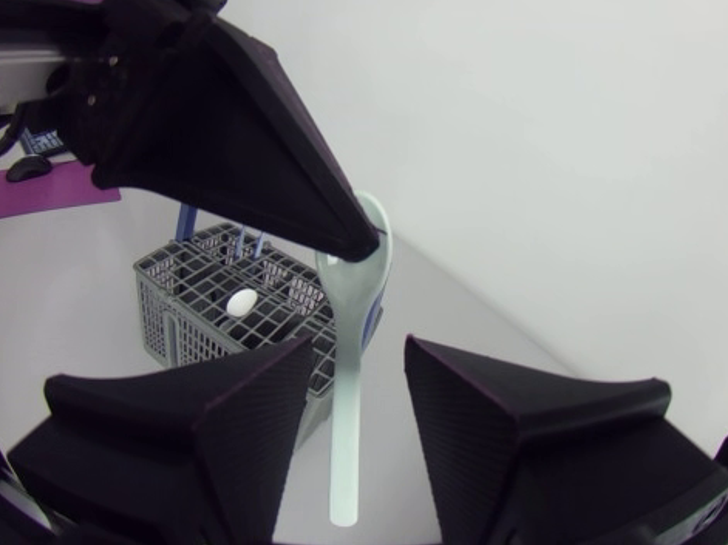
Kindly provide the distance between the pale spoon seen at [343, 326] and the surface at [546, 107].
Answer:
0.638 meters
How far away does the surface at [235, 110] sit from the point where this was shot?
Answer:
0.077 meters
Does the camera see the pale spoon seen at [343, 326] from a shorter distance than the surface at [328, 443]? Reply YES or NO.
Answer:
YES
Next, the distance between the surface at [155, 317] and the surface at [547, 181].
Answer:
0.659 meters
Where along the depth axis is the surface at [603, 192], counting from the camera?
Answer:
0.515 meters
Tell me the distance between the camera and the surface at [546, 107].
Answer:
0.549 meters
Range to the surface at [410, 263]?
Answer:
0.746 meters
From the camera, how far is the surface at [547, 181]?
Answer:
0.585 meters
